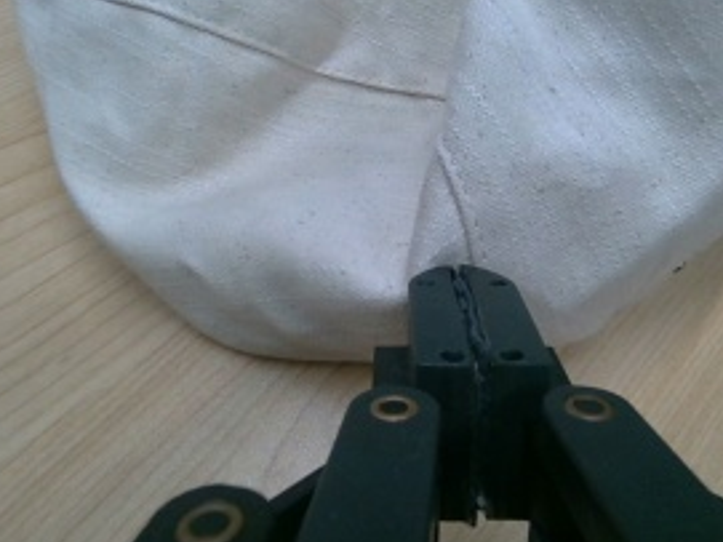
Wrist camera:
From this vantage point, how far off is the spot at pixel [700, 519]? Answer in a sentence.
The spot at pixel [700, 519] appears at a camera distance of 2.0 inches.
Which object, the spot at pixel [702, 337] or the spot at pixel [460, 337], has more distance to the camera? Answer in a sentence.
Of the spot at pixel [702, 337] and the spot at pixel [460, 337], the one sitting further away is the spot at pixel [702, 337].
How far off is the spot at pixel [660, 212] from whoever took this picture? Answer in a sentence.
The spot at pixel [660, 212] lies at roughly 4.0 inches from the camera.
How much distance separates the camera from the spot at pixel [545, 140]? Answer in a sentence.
The distance from the camera to the spot at pixel [545, 140] is 3.9 inches.
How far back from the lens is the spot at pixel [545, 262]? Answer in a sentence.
The distance between the lens and the spot at pixel [545, 262] is 4.2 inches.
